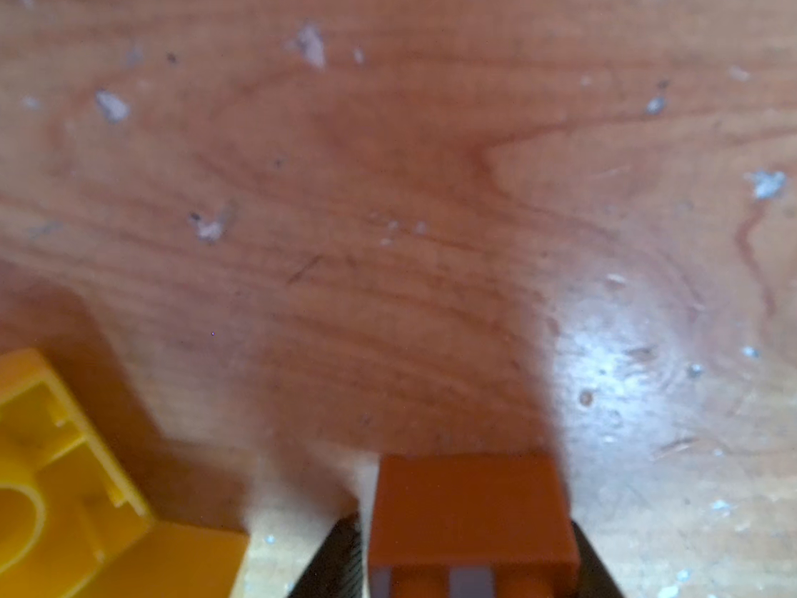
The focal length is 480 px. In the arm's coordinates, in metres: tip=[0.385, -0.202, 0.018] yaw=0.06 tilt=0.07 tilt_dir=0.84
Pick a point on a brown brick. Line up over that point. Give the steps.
Brown brick: at (467, 499)
Spot straight below the gripper: (446, 541)
Gap right in the picture ≈ 0.003 m
Gap up in the picture ≈ 0.020 m
Picture right, in the arm's axes = (cos(yaw), sin(yaw)) = (cos(0.06), sin(0.06)) = (0.998, 0.060)
Picture up, in the arm's axes = (-sin(yaw), cos(yaw)) = (-0.060, 0.998)
Move = gap right * picture right + gap up * picture up = 0.003 * (0.998, 0.060) + 0.020 * (-0.060, 0.998) = (0.002, 0.020) m
New position = tip + move = (0.385, -0.202) + (0.002, 0.020) = (0.387, -0.182) m
Distance to move = sqrt(0.002^2 + 0.020^2) = 0.02010 m
Lined up already (within 0.02 m)? 0.02010 >= 0.02, so no
